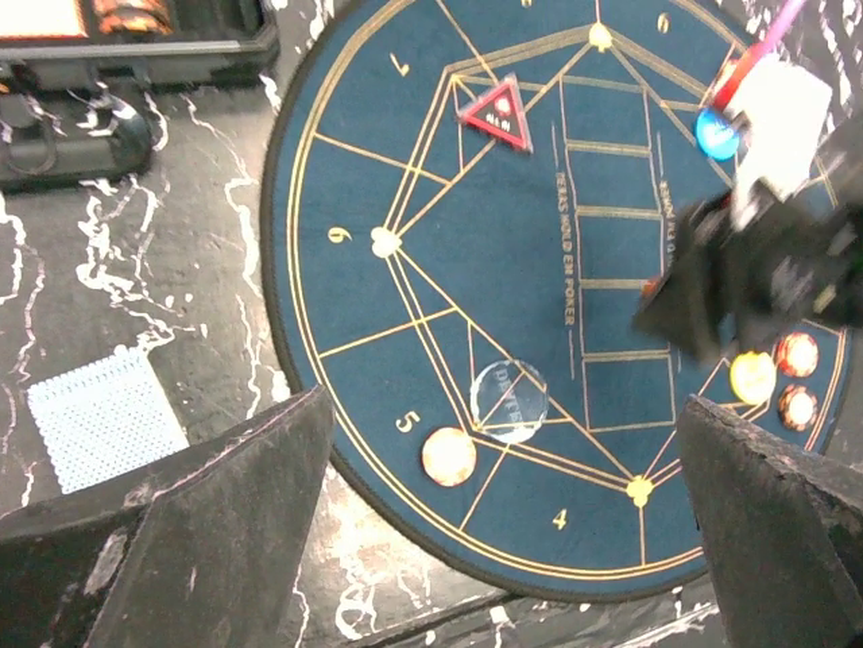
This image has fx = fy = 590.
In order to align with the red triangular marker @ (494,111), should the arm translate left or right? left
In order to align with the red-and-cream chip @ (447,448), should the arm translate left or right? left
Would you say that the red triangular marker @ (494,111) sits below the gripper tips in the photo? no
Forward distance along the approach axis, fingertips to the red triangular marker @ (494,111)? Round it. approx. 0.36 m
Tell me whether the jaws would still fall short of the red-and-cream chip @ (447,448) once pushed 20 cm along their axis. no
